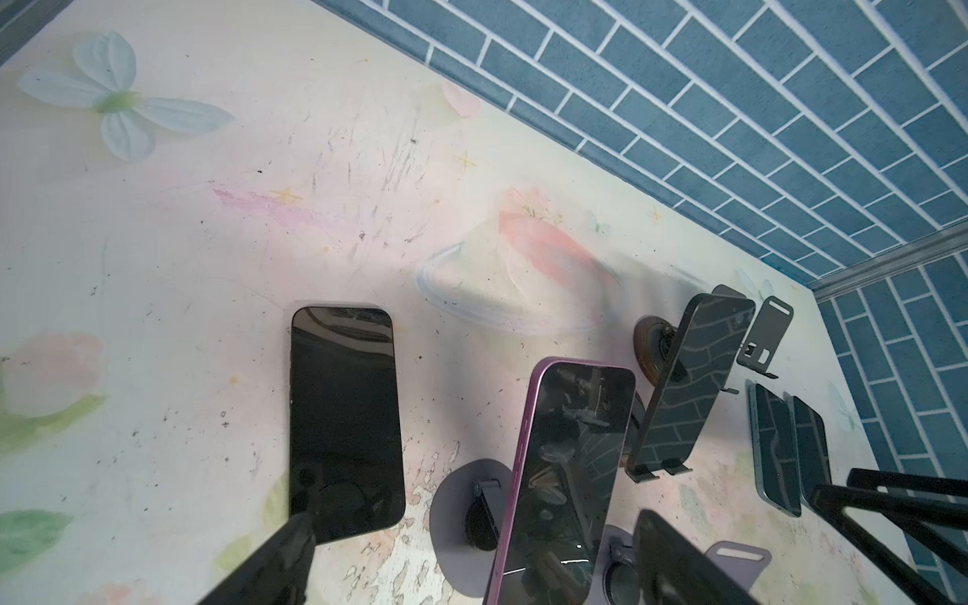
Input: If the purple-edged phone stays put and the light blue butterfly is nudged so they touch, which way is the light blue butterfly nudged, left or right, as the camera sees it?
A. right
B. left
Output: A
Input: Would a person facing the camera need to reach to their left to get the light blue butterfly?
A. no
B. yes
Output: A
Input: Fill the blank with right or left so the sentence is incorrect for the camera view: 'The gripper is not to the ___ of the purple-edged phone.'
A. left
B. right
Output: A
